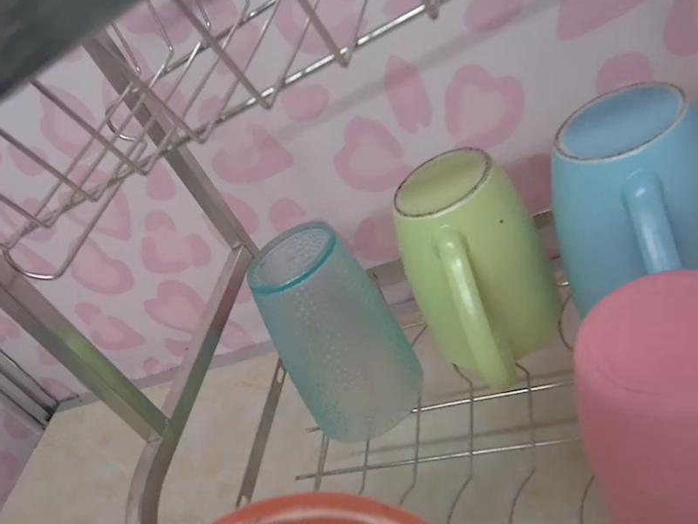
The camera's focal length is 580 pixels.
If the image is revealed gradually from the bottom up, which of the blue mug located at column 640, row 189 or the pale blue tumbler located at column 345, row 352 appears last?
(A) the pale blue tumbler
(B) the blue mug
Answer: (B)
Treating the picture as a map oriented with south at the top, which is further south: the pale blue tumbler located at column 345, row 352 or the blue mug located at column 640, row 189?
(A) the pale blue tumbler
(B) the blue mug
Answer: (B)
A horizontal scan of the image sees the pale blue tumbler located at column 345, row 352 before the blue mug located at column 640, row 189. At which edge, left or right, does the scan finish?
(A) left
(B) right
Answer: (B)
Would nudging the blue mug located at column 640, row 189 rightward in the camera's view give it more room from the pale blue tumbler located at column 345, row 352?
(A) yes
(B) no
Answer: (A)
